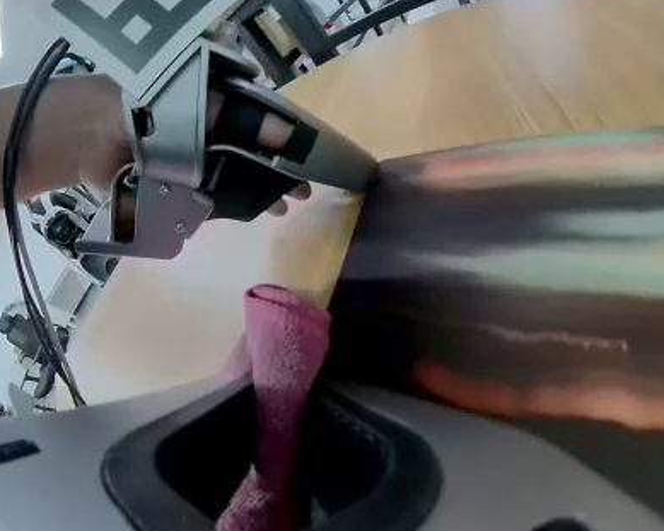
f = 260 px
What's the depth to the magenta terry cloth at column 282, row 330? 9.6 cm.
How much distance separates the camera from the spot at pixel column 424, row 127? 18.3 cm.
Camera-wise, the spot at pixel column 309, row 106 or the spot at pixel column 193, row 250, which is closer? The spot at pixel column 193, row 250.
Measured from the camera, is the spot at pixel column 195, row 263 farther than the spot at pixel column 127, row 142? Yes.
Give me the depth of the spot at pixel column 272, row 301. 10.0 cm.
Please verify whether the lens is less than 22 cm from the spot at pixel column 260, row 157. Yes.
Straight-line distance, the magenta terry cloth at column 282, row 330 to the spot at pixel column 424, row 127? 18.2 cm.
